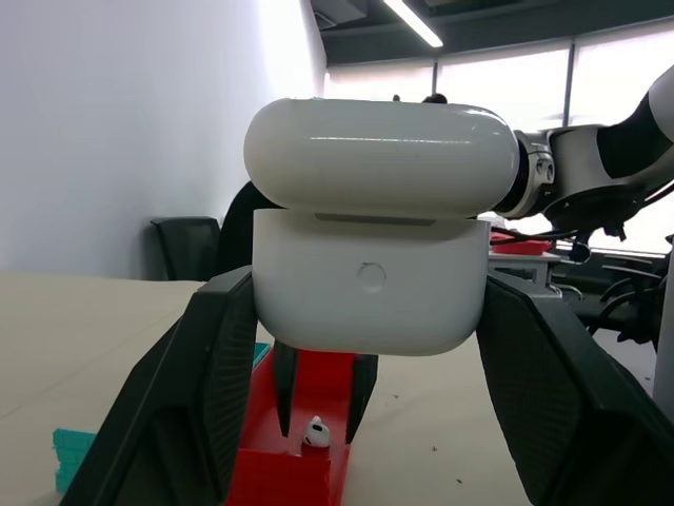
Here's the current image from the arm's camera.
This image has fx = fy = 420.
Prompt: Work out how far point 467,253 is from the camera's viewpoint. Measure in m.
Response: Roughly 0.084 metres.

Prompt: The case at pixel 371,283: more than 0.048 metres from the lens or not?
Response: yes

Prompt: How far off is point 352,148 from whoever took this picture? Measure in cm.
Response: Around 7.2 centimetres.

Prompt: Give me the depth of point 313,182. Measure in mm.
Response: It's about 75 millimetres away.

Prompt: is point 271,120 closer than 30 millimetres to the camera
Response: no

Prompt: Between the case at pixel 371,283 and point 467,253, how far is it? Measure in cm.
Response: Roughly 2.0 centimetres in a straight line.

